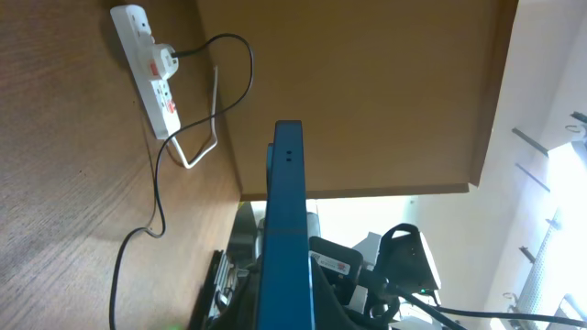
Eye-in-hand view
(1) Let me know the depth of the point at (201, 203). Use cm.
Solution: 67.4 cm
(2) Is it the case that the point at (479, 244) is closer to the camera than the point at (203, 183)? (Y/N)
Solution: N
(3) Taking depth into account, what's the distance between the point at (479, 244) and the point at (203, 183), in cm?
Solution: 320.7 cm
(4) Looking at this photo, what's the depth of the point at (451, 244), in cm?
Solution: 303.9 cm
